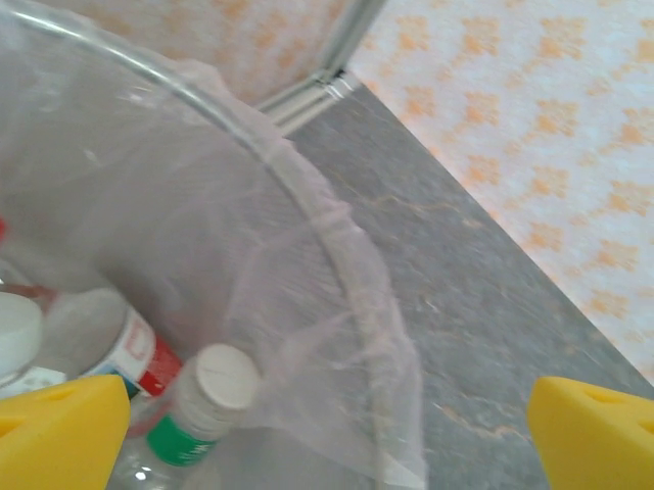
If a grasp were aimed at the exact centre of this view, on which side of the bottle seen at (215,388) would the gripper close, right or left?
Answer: right
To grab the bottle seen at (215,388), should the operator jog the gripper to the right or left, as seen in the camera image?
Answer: left
